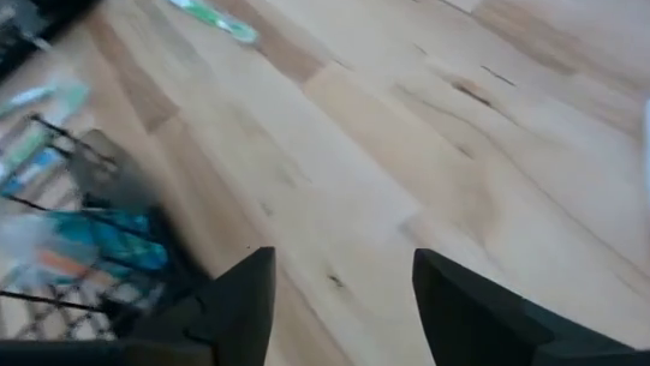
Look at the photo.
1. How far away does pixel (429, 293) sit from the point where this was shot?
0.094 meters or so.
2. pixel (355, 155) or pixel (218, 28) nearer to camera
Pixel (355, 155) is nearer the lens.
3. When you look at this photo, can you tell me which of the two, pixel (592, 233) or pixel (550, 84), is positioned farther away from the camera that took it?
I think pixel (550, 84).
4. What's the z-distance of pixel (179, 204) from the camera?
I'd estimate 0.321 meters.
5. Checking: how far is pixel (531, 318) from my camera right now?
Roughly 0.067 meters.
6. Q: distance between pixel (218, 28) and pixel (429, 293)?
The distance is about 0.384 meters.
